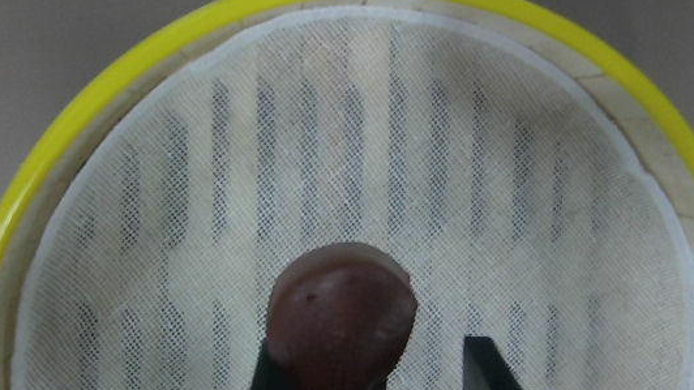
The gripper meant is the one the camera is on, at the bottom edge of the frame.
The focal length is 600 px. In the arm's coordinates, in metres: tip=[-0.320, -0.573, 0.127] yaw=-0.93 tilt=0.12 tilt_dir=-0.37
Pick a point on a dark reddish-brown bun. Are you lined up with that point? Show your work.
Dark reddish-brown bun: at (342, 317)
Where the gripper would land: (376, 372)
Error right in the image: about -0.012 m
Error up in the image: about 0.023 m
Image right, in the arm's axes = (cos(yaw), sin(yaw)) = (cos(-0.93), sin(-0.93)) = (0.598, -0.802)
Image up, in the arm's axes = (-sin(yaw), cos(yaw)) = (0.802, 0.598)
Move = error right * image right + error up * image up = -0.012 * (0.598, -0.802) + 0.023 * (0.802, 0.598) = (0.011, 0.023) m
Goal = tip + move = (-0.320, -0.573) + (0.011, 0.023) = (-0.309, -0.550) m
Length of the move = sqrt(0.011^2 + 0.023^2) = 0.025 m
Lined up (within 0.02 m)? 0.025 >= 0.02, so no
